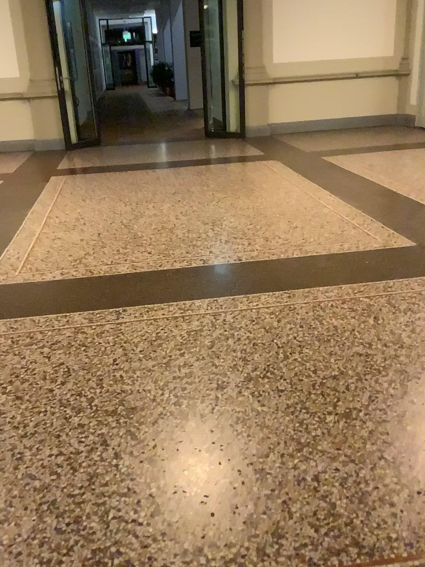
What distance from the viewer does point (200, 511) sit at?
1.62 meters

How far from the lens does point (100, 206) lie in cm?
487

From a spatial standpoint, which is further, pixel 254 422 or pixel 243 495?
pixel 254 422

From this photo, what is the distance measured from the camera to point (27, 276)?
352 cm

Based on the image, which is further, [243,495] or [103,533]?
[243,495]

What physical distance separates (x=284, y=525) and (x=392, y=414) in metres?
0.66

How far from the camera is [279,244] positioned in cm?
386

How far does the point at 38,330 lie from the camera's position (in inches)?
109

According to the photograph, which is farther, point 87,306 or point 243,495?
point 87,306

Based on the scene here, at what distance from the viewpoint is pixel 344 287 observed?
10.2ft

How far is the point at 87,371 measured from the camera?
2.40 metres

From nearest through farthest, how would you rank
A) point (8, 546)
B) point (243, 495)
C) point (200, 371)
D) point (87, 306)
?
point (8, 546) → point (243, 495) → point (200, 371) → point (87, 306)

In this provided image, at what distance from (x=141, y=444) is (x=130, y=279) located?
156 cm

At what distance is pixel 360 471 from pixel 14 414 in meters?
1.24

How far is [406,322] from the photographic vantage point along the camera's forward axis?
2662 millimetres

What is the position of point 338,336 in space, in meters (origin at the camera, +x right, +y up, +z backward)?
(0.57, -0.24, -2.58)

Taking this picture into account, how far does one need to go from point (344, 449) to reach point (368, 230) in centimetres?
249

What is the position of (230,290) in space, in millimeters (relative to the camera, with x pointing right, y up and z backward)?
(98, -36, -3143)

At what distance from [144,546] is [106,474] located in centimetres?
32

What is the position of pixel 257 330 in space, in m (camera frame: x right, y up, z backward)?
(0.21, -0.22, -2.67)

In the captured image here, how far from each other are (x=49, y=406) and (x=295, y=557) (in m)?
1.10

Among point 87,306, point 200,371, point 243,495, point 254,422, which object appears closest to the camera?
point 243,495

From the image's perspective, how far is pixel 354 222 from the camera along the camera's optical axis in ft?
14.0
